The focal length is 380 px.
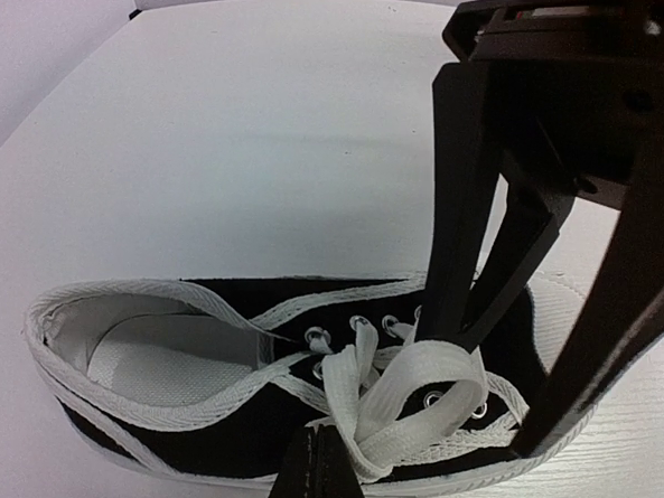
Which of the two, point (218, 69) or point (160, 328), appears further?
point (218, 69)

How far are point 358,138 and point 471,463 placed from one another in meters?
0.227

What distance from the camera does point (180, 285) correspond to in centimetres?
11.6

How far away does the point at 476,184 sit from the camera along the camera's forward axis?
3.24 inches

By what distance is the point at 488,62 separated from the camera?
0.077 meters

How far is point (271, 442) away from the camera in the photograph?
10.5 cm

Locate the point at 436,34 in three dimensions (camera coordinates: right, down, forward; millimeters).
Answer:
(126, -255, 395)

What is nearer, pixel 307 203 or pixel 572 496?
pixel 572 496

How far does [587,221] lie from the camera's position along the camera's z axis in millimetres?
227

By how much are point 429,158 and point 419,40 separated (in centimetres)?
21.0

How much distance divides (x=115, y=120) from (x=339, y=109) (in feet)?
0.700

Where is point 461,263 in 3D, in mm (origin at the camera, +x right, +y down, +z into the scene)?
(31, 3, 88)

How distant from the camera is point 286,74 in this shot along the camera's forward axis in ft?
1.105

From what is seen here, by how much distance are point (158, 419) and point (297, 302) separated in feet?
0.185

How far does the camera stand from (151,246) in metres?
0.222

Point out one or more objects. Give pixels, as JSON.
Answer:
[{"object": "laces", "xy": [409, 392]}]

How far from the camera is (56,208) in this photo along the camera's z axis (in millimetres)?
246

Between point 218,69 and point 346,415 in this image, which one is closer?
point 346,415
